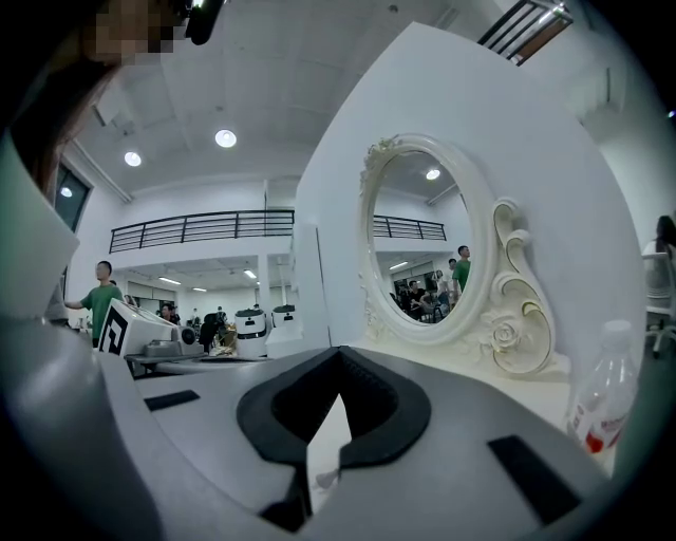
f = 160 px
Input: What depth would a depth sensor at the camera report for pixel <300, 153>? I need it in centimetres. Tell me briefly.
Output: About 403cm.
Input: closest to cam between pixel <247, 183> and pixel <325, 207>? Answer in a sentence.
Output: Pixel <325, 207> is nearer the lens.
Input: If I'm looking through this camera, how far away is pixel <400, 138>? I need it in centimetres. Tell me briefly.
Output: 39cm.
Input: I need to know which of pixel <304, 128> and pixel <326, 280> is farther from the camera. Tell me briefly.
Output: Pixel <304, 128>.
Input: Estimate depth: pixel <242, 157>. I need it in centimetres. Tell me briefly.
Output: 349cm from the camera.
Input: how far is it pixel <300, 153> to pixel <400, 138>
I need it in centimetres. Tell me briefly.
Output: Estimated: 493cm.
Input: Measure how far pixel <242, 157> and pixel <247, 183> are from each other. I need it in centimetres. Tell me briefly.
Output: 74cm or so.
